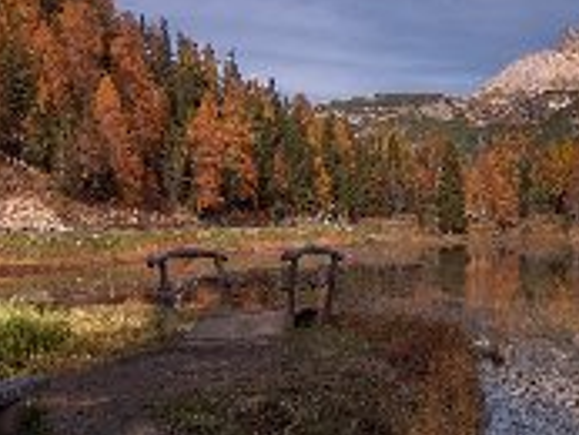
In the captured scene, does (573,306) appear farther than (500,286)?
No

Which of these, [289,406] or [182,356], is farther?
[182,356]

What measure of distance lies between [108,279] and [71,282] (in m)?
3.11

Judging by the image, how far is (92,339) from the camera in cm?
3420

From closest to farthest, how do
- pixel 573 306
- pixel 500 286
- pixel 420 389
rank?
1. pixel 420 389
2. pixel 573 306
3. pixel 500 286

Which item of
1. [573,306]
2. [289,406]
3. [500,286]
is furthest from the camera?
[500,286]

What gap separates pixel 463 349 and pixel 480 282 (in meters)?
34.0

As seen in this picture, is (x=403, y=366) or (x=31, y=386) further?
(x=403, y=366)

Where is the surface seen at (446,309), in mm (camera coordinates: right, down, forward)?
(6508, 3848, 51547)

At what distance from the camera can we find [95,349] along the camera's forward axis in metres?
33.2

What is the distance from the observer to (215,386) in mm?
24652

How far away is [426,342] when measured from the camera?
112 feet

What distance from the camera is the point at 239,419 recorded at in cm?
2088

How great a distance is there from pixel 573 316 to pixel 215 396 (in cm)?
2683

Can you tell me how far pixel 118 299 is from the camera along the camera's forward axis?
54.1 metres

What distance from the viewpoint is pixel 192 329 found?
3761 cm

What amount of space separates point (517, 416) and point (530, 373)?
6.41 m

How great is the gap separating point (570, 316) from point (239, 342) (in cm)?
1838

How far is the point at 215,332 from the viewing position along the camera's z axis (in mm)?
36102

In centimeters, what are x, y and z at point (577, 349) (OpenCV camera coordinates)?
(864, 404, 3684)

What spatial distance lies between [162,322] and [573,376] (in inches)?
501

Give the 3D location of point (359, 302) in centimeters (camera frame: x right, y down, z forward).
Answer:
(307, 369, 5422)

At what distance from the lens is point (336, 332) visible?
112 ft
